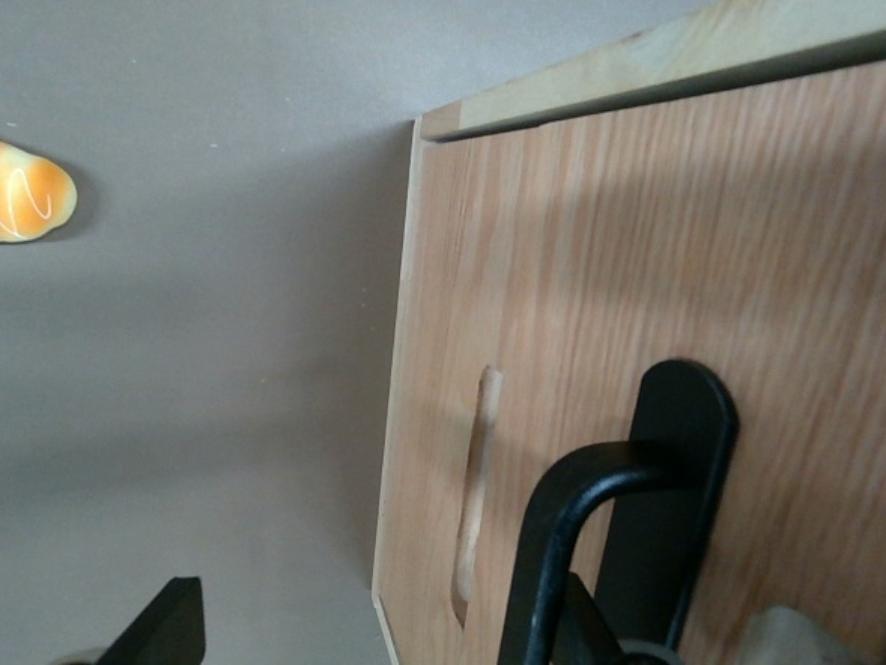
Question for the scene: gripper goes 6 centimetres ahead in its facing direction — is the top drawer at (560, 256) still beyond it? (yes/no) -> No
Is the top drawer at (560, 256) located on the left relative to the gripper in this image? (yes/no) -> No
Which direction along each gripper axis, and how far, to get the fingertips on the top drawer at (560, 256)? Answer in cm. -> Right: 5.9 centimetres / up: 8.4 centimetres / forward: 3.7 centimetres
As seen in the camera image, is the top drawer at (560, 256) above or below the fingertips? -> Above
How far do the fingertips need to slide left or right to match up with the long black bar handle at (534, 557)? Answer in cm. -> Right: 3.9 centimetres
